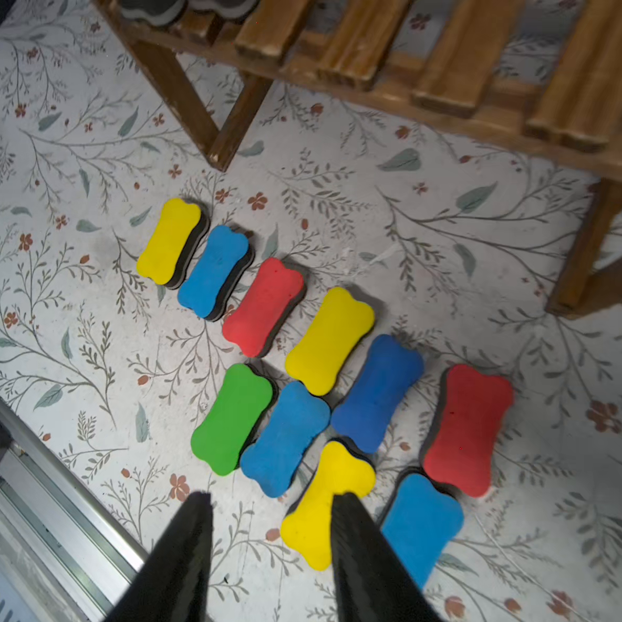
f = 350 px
> Left or right: where is the red eraser at 477,397 relative to the jaws?
right
> What forward advance puts the fingertips level with the yellow eraser at 344,320 (meters)? Digits only.
0.162
> In this image, is the blue eraser at 270,458 less than 0.4 metres from the tips of the fingers? True or false?
true
> Sighting down the gripper, is the yellow eraser at 344,320 within 0.03 metres of that line? True or false?
false
> how far forward must the claw go to be level with the red eraser at 477,397
(Unit: meters) Digits only.
0.114
